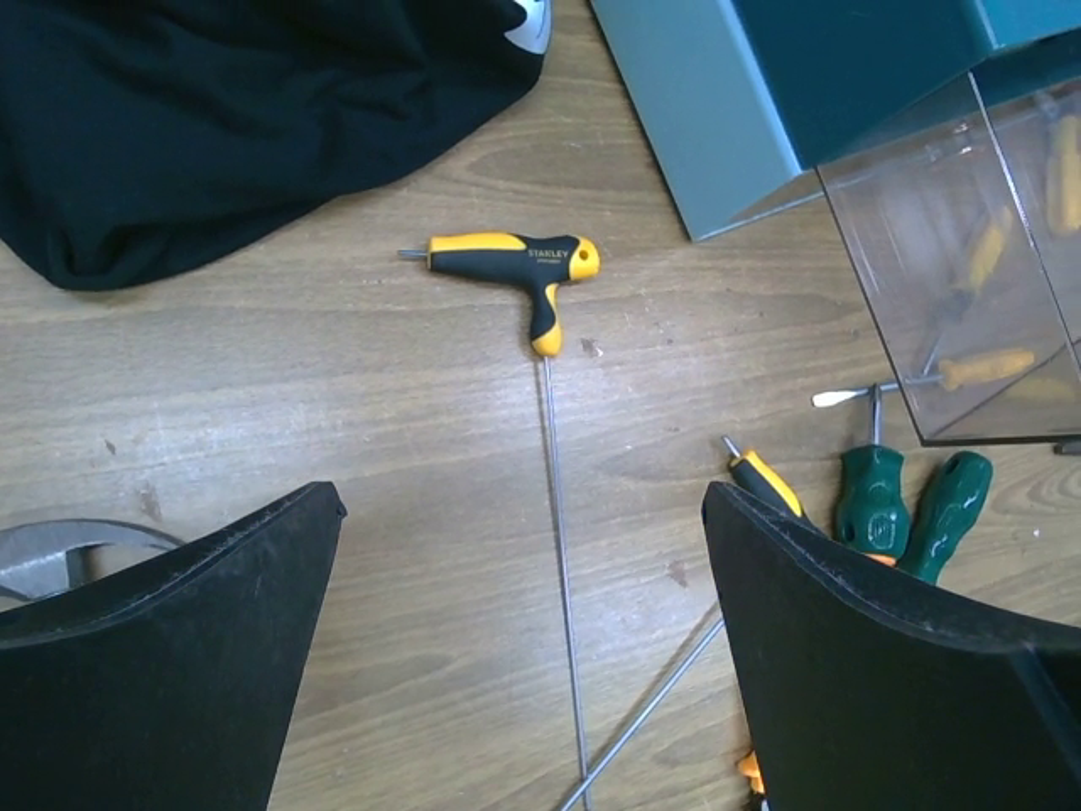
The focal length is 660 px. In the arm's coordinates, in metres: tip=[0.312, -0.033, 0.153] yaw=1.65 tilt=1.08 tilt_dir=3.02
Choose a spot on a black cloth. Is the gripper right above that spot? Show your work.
Black cloth: pixel (174, 127)
Where the gripper would land: (413, 512)
Error right in the picture ≈ -0.095 m
Error up in the picture ≈ 0.130 m
Picture right, in the arm's axes = (cos(yaw), sin(yaw)) = (cos(1.65), sin(1.65)) = (-0.079, 0.997)
Picture up, in the arm's axes = (-sin(yaw), cos(yaw)) = (-0.997, -0.079)
Move = error right × picture right + error up × picture up = -0.095 × (-0.079, 0.997) + 0.130 × (-0.997, -0.079) = (-0.122, -0.105) m
Goal = tip + move = (0.312, -0.033) + (-0.122, -0.105) = (0.190, -0.138) m
Length of the move = √((-0.122)² + (-0.105)²) = 0.161 m
Lined up (within 0.02 m)? 0.161 ≥ 0.02, so no
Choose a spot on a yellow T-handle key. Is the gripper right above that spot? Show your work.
Yellow T-handle key: pixel (534, 266)
Where the gripper would land: (413, 512)
Error right in the picture ≈ 0.046 m
Error up in the picture ≈ 0.107 m
Picture right, in the arm's axes = (cos(yaw), sin(yaw)) = (cos(1.65), sin(1.65)) = (-0.079, 0.997)
Picture up, in the arm's axes = (-sin(yaw), cos(yaw)) = (-0.997, -0.079)
Move = error right × picture right + error up × picture up = 0.046 × (-0.079, 0.997) + 0.107 × (-0.997, -0.079) = (-0.110, 0.037) m
Goal = tip + move = (0.312, -0.033) + (-0.110, 0.037) = (0.202, 0.004) m
Length of the move = √((-0.110)² + 0.037²) = 0.116 m
Lined up (within 0.02 m)? 0.116 ≥ 0.02, so no
